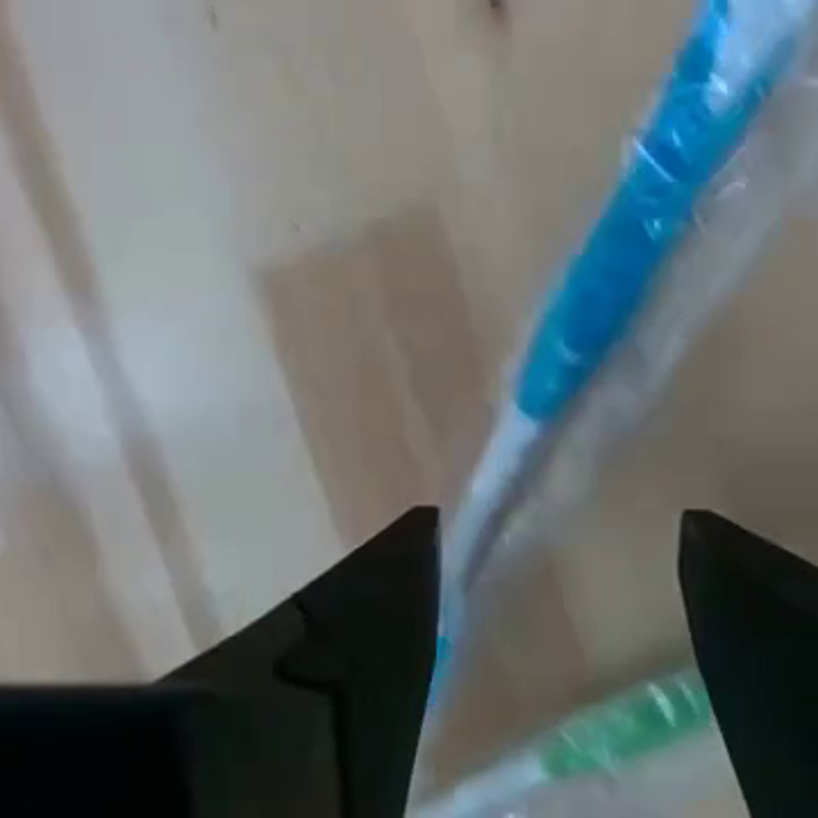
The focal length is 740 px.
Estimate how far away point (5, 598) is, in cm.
17.4
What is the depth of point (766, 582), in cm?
7.9
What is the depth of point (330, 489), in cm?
13.6
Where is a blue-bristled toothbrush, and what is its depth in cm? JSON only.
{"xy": [735, 57], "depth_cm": 9.8}
